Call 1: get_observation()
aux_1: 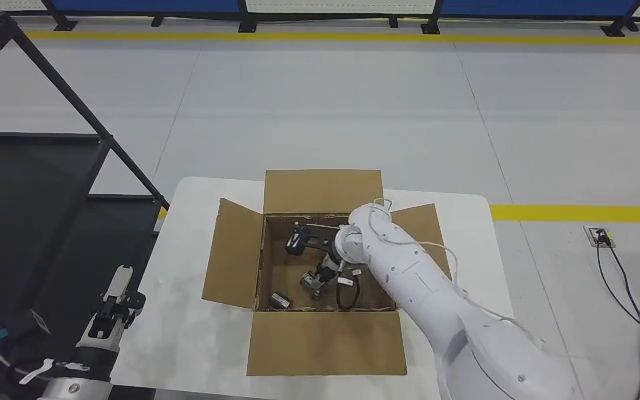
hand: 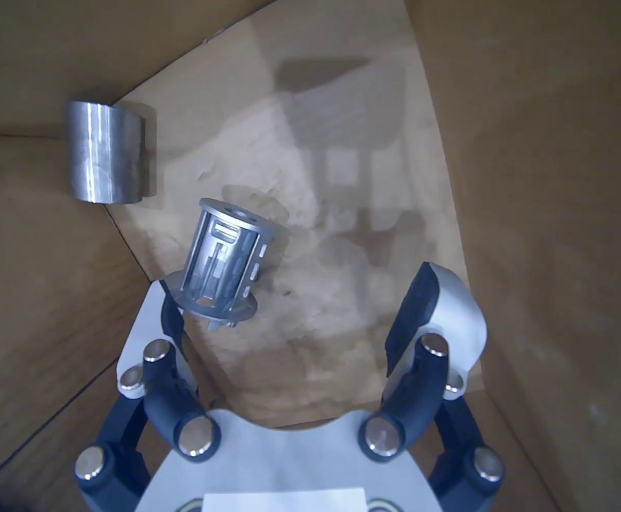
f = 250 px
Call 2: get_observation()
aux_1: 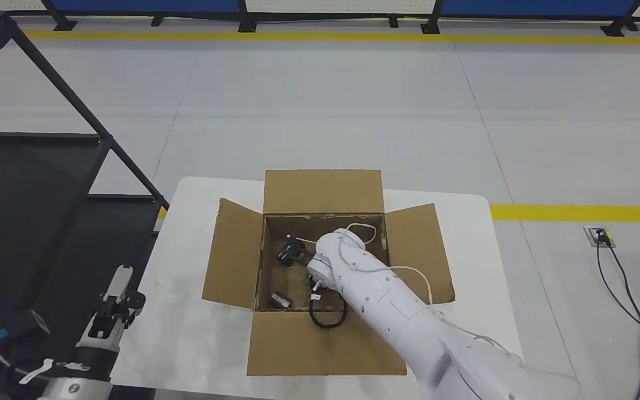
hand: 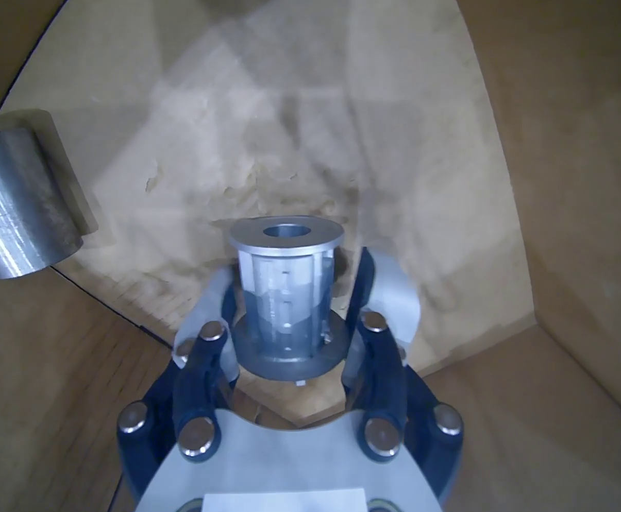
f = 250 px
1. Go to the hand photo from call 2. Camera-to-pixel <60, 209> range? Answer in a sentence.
Relative to the camera, pixel <60, 209> sits at a depth of 99 millimetres.
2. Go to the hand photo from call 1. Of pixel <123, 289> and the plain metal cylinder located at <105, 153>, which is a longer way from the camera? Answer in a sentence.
Of pixel <123, 289> and the plain metal cylinder located at <105, 153>, the camera is farther from pixel <123, 289>.
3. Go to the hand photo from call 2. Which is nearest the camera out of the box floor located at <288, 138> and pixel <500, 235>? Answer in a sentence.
Between the box floor located at <288, 138> and pixel <500, 235>, the lens is nearest to the box floor located at <288, 138>.
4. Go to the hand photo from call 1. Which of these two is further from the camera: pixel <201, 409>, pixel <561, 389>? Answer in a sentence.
Comparing pixel <561, 389> and pixel <201, 409>, the more distant object is pixel <561, 389>.
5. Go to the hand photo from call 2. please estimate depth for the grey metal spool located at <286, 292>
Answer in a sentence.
From where the picture was taken, the grey metal spool located at <286, 292> is about 88 millimetres away.
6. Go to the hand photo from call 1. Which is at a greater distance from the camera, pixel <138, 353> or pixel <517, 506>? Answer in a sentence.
Of pixel <138, 353> and pixel <517, 506>, the more distant from the viewpoint is pixel <517, 506>.
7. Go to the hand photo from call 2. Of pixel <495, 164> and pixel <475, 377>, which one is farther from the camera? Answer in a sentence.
Of pixel <475, 377> and pixel <495, 164>, the more distant from the viewpoint is pixel <475, 377>.
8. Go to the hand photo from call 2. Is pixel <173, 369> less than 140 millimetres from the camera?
yes
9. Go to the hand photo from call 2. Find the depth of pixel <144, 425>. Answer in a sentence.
Seen from the camera, pixel <144, 425> lies at a depth of 64 millimetres.
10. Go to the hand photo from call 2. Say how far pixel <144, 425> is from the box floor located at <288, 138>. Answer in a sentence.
The actual distance between pixel <144, 425> and the box floor located at <288, 138> is close to 111 millimetres.
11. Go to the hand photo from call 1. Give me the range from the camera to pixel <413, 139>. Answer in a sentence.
The distance from the camera to pixel <413, 139> comes out to 142 millimetres.
